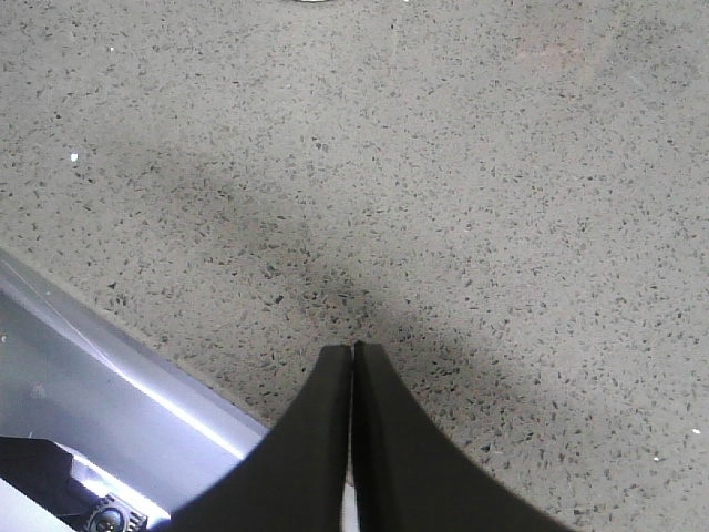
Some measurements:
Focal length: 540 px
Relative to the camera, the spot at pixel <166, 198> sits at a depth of 22.9cm.
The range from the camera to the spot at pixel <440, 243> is 23.4cm.
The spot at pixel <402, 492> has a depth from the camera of 6.4cm.
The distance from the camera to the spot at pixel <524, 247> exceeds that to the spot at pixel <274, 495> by 17.6cm.
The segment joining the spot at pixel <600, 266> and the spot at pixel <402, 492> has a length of 20.4cm.
